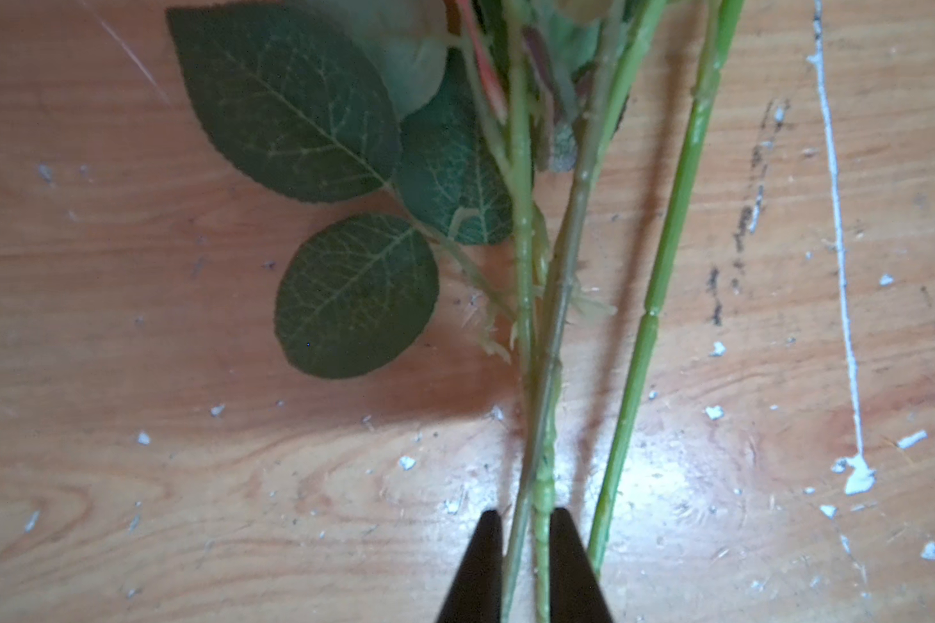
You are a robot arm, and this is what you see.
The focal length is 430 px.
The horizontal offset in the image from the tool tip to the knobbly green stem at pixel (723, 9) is 5 centimeters right.
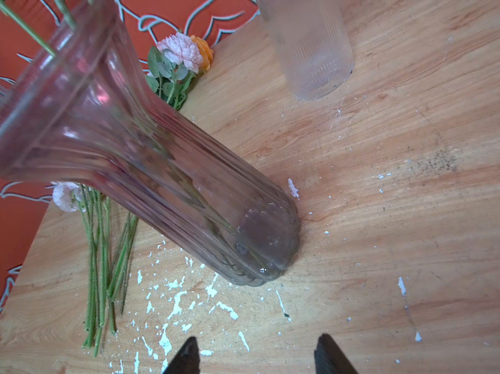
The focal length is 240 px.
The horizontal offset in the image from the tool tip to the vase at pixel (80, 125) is 7 centimeters left.
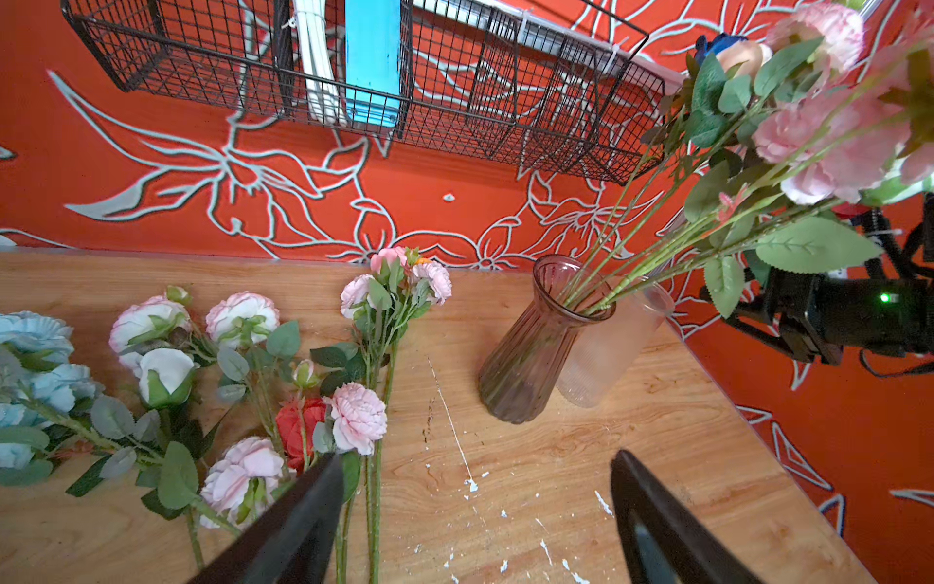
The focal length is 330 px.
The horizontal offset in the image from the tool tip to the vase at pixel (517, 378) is 6 centimeters right.
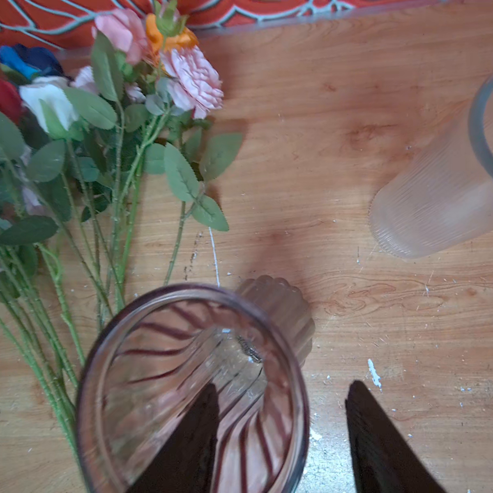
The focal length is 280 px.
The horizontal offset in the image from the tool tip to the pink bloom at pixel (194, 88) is 9 centimeters left.
